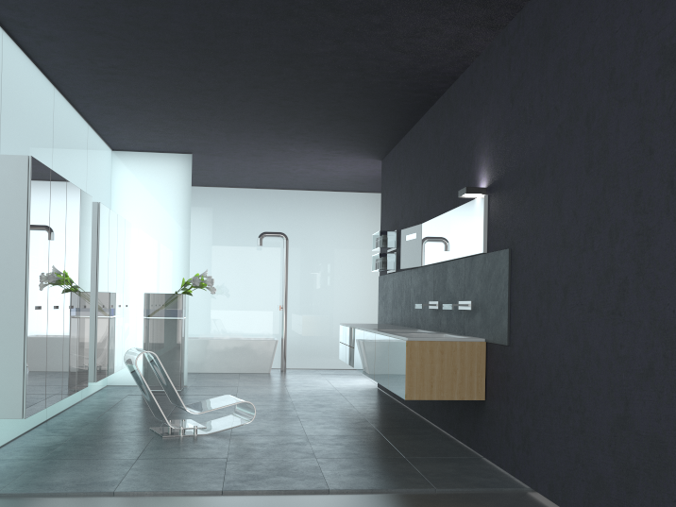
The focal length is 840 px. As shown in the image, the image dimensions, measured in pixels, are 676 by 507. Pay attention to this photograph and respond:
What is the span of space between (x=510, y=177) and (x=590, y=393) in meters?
2.36

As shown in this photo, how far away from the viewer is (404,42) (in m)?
7.80

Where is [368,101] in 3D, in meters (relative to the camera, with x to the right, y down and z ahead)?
(0.37, -1.80, 10.04)

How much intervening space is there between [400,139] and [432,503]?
7289 mm

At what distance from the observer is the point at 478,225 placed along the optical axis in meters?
7.81

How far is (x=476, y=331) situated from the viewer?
7815mm

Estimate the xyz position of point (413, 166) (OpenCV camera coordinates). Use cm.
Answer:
(101, -116, 1130)

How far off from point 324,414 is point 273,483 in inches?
162

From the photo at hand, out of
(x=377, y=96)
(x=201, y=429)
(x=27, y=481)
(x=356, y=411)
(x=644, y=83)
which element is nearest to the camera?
(x=644, y=83)

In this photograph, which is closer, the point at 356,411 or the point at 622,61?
the point at 622,61

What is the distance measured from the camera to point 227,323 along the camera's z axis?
17.4 meters

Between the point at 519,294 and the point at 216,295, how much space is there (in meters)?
11.5

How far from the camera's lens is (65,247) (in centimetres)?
849

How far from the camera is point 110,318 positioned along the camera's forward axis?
37.0 ft

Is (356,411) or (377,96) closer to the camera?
(377,96)

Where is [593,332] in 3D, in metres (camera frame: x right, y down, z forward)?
(1.60, 0.50, 5.18)

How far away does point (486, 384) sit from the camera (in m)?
7.48

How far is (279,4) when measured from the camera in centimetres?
689

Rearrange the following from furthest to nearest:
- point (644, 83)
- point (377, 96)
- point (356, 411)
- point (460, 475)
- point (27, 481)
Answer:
point (356, 411) → point (377, 96) → point (460, 475) → point (27, 481) → point (644, 83)

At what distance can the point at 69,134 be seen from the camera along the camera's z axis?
10.5m

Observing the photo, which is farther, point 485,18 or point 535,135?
point 485,18

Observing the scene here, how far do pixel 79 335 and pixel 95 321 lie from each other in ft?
3.62

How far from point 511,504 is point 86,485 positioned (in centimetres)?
309
